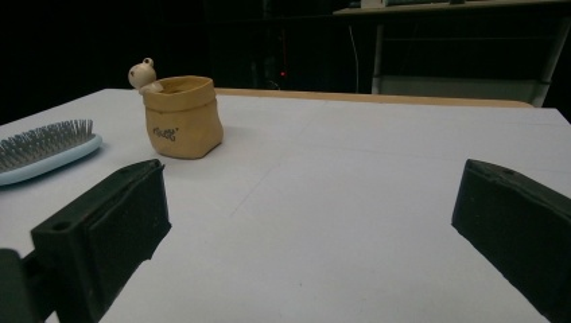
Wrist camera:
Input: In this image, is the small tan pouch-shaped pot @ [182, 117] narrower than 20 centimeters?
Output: yes
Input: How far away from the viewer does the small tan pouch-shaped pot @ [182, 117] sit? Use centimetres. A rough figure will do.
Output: 30
